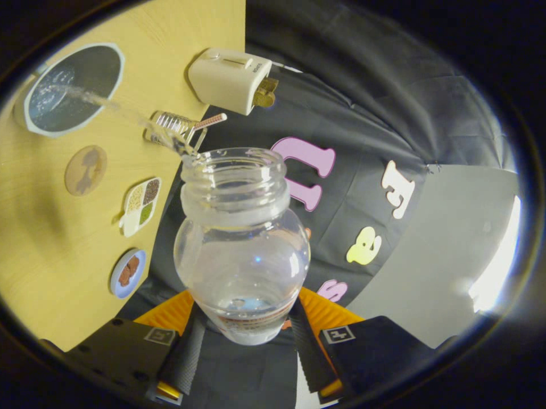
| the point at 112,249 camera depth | 0.310 meters |
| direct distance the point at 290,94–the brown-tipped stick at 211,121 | 0.695 meters |
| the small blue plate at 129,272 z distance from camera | 0.399 meters |
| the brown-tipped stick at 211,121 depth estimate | 0.274 meters |
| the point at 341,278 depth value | 0.996 meters |
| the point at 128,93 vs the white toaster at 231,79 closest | the point at 128,93 |
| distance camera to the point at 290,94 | 0.760 meters |
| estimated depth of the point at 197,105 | 0.432 meters |
